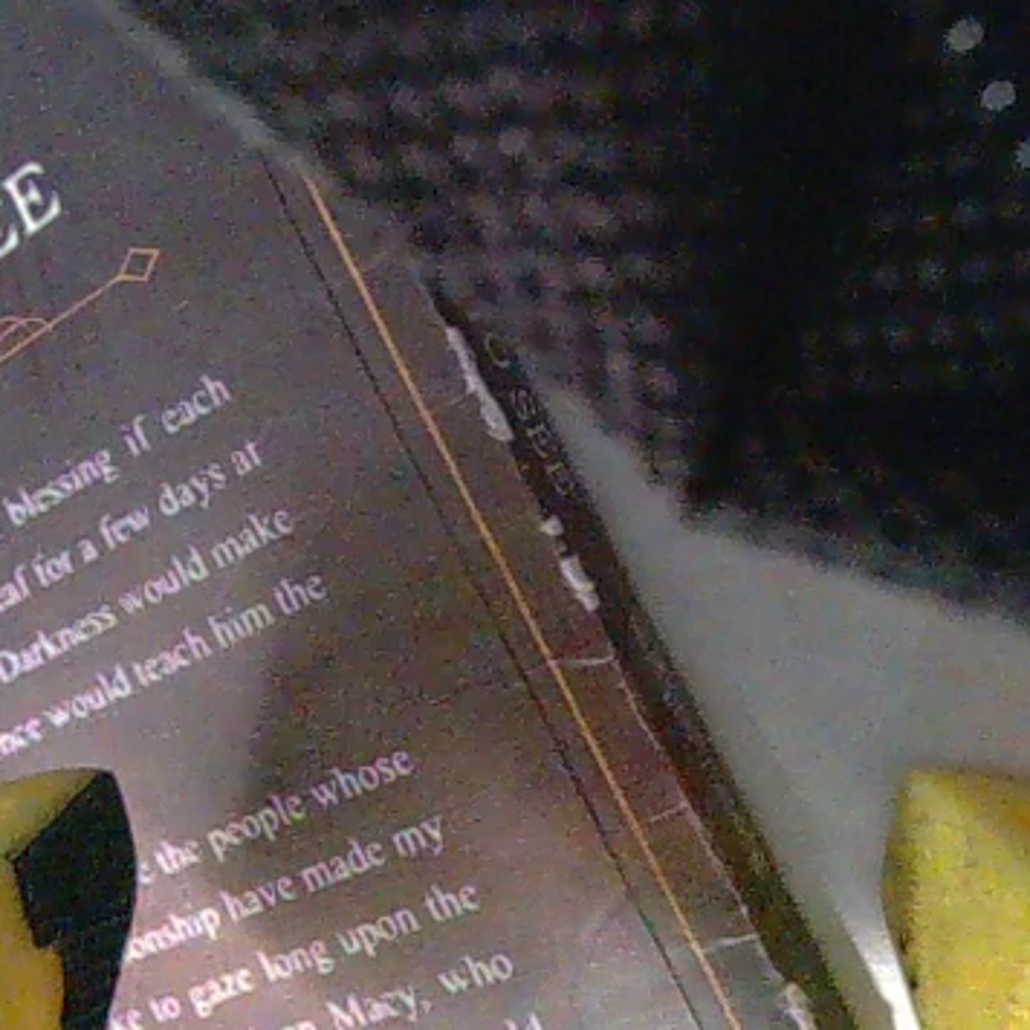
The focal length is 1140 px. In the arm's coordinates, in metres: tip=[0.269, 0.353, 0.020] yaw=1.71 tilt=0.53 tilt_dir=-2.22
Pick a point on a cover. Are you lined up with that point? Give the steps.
Cover: pixel (15, 556)
Going straight down, the gripper lands at: (548, 782)
Gap right in the image ≈ -0.057 m
Gap up in the image ≈ 0.016 m
Image right, in the arm's axes = (cos(yaw), sin(yaw)) = (cos(1.71), sin(1.71)) = (-0.139, 0.990)
Image up, in the arm's axes = (-sin(yaw), cos(yaw)) = (-0.990, -0.139)
Move = gap right × image right + gap up × image up = -0.057 × (-0.139, 0.990) + 0.016 × (-0.990, -0.139) = (-0.008, -0.059) m
Target = tip + move = (0.269, 0.353) + (-0.008, -0.059) = (0.261, 0.294) m
Length of the move = √((-0.008)² + (-0.059)²) = 0.060 m
Lined up (within 0.02 m)? 0.060 ≥ 0.02, so no
